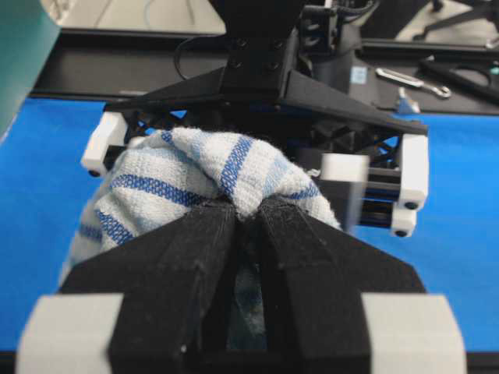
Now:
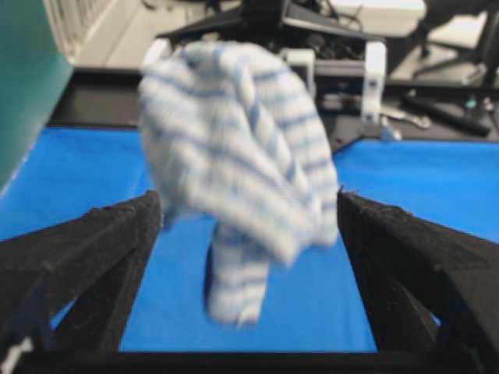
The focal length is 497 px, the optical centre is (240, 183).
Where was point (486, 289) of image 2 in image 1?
on the gripper
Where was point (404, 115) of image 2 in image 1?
[422, 84]
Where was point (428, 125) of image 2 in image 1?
[448, 94]
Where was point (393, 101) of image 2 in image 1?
[410, 68]
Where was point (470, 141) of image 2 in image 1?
[495, 114]
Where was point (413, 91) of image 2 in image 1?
[432, 56]
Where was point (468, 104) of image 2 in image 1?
[493, 71]
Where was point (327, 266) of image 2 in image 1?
hidden
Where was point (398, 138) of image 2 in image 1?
[416, 110]
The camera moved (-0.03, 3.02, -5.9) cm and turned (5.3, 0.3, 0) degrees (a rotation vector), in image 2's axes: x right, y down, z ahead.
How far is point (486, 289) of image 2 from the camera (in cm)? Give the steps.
Same point in image 1: it moves with the camera, so can't triangulate
Depth ≈ 8.8 cm
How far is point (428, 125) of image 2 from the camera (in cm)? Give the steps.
Same point in image 1: (448, 94)
Lens distortion: small
Without the rotation = (448, 94) rotated by (-5.3, -0.3, 0) degrees = (442, 141)
Shift in y = 141 - 125 = 16 px
Pixels from centre = 141 - 183 = -42 px
Depth = (focal length × move down - pixels from centre × move ahead) / shift = (497 × 3.02 - (-42) × (-5.9)) / 16 = (1500.94 - 247.8) / 16 = 1253.14 / 16 = 78.3 cm
